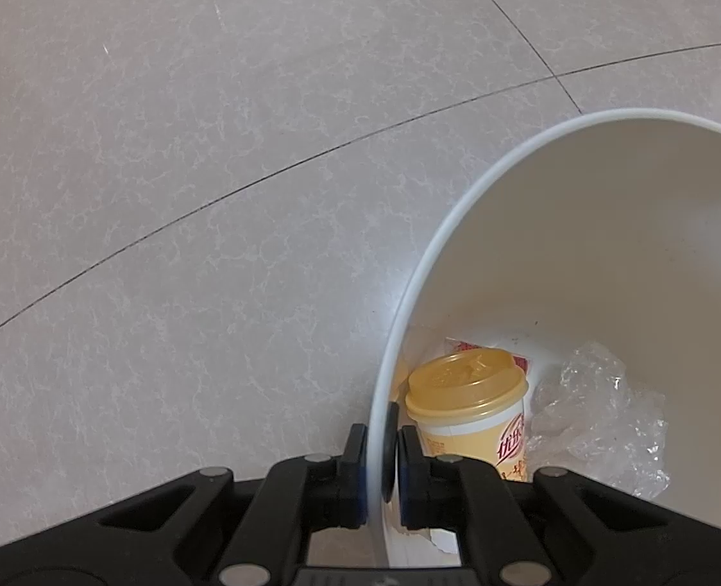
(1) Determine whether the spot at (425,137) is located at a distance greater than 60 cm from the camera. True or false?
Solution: False
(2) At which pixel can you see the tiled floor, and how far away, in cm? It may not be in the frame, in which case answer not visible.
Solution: (199,181), 36.4 cm
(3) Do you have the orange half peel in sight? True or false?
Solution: False
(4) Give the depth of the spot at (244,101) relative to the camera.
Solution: 38.0 cm
